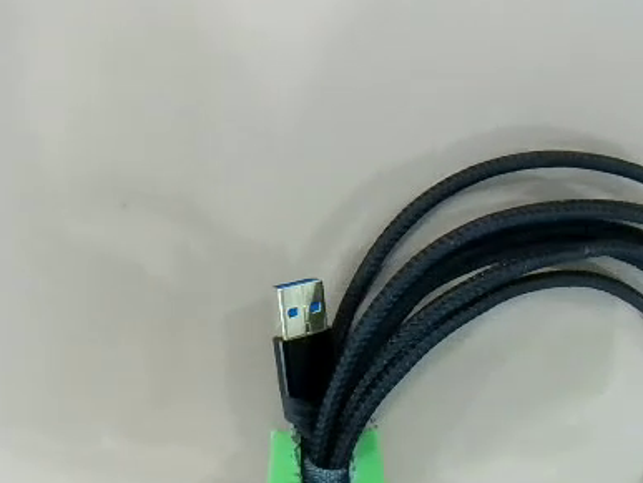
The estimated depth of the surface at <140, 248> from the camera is 147 millimeters.
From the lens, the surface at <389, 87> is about 144 millimeters away.
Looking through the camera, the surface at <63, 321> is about 148 millimeters away.
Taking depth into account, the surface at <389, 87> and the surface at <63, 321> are 103 millimeters apart.
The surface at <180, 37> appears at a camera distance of 141 millimeters.
